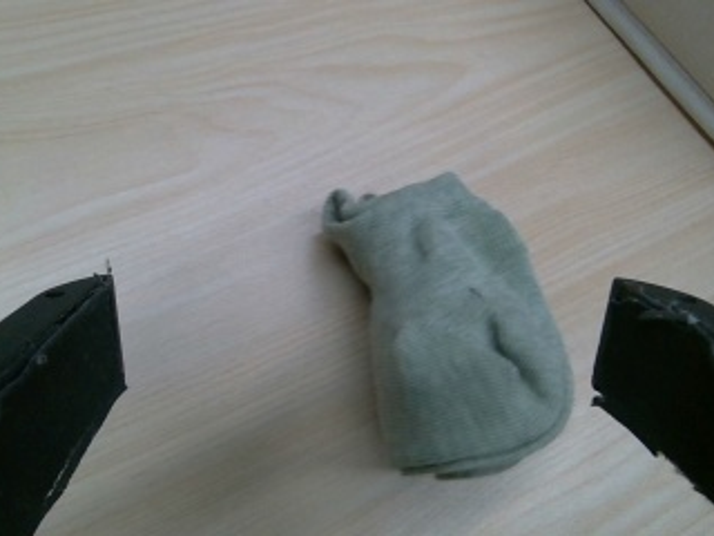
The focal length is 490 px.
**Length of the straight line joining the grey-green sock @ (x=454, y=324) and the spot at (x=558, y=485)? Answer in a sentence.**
Measured point to point, the grey-green sock @ (x=454, y=324) and the spot at (x=558, y=485) are 73 mm apart.

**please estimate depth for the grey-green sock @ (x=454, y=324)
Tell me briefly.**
The grey-green sock @ (x=454, y=324) sits 126 mm from the camera.

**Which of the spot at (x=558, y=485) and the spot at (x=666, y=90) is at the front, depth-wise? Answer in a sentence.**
From the camera's viewpoint, the closer of the spot at (x=558, y=485) and the spot at (x=666, y=90) is the spot at (x=558, y=485).

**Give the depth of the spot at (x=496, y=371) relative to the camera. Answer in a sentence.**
Relative to the camera, the spot at (x=496, y=371) sits at a depth of 120 mm.

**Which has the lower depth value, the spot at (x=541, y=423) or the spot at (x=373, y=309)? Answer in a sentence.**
In this photo, of the spot at (x=541, y=423) and the spot at (x=373, y=309), the one closer to the camera is the spot at (x=541, y=423).

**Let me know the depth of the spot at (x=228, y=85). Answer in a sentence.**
Measured from the camera, the spot at (x=228, y=85) is 186 mm away.

